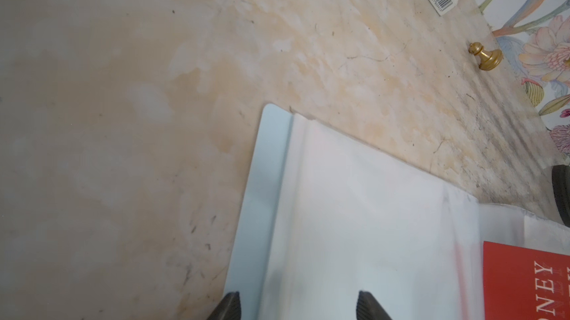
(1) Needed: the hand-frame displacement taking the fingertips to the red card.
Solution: right: 19.8 centimeters, down: 8.0 centimeters, forward: 5.0 centimeters
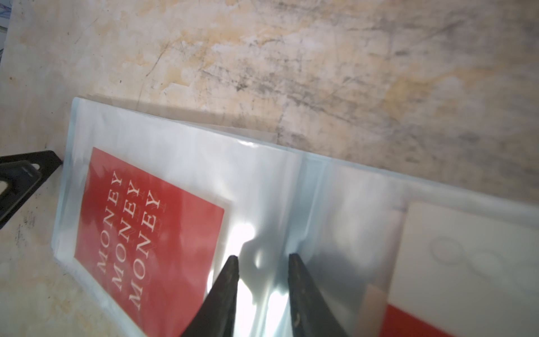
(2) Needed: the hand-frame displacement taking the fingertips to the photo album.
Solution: left: 0.1 centimeters, up: 3.8 centimeters, forward: 1.8 centimeters
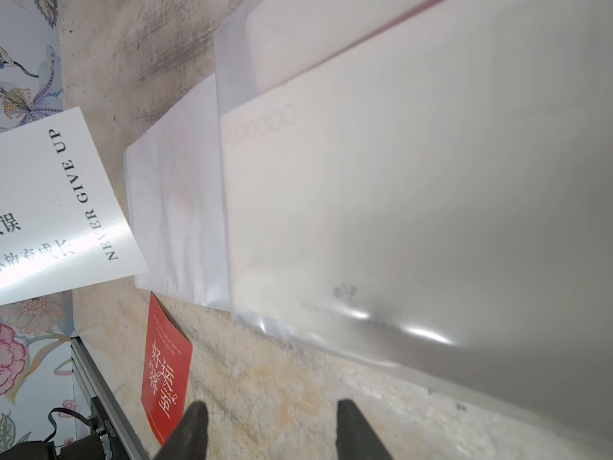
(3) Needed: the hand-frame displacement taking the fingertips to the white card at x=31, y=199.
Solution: left: 13.1 centimeters, up: 3.6 centimeters, forward: 9.7 centimeters
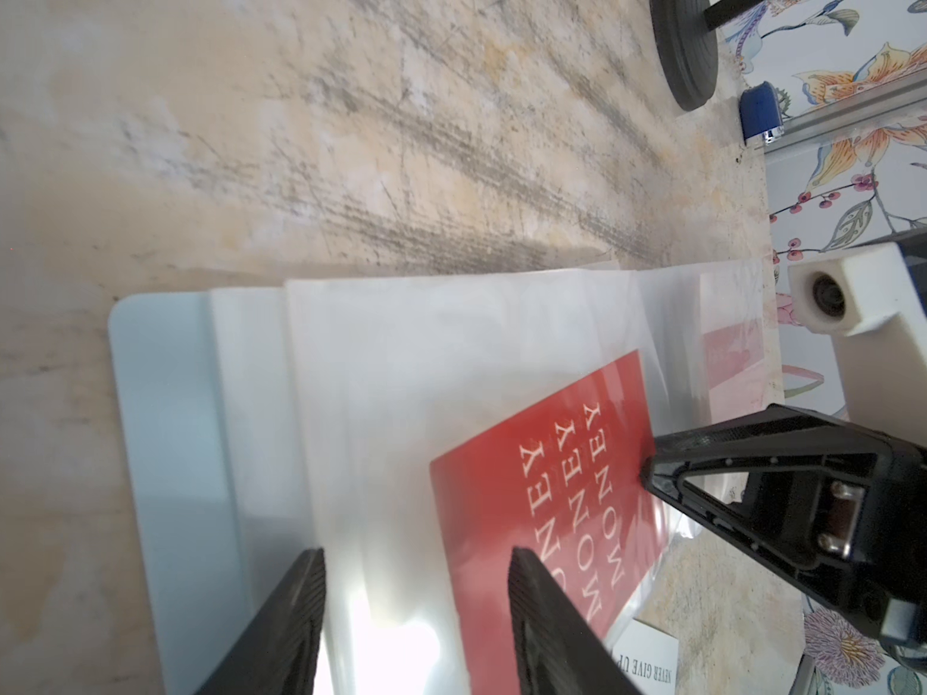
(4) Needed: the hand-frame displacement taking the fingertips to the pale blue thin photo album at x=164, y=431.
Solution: left: 5.3 centimeters, up: 3.6 centimeters, forward: 0.4 centimeters
